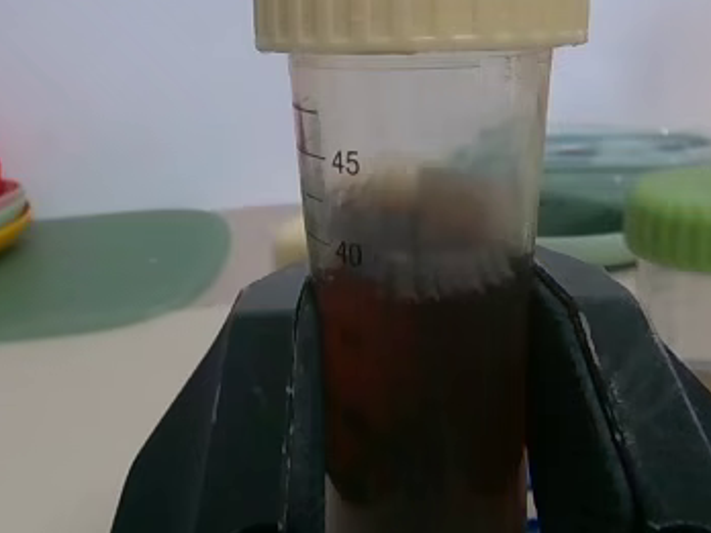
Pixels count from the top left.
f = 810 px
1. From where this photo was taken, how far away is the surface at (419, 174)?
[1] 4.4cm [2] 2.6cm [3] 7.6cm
[3]
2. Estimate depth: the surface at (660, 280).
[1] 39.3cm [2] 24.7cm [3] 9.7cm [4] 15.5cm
[4]
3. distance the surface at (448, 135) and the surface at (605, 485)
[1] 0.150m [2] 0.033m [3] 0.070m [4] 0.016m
[2]
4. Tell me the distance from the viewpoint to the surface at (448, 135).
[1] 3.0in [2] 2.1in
[1]
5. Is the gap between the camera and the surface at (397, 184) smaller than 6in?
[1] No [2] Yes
[2]
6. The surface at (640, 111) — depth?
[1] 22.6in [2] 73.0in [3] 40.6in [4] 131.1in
[1]
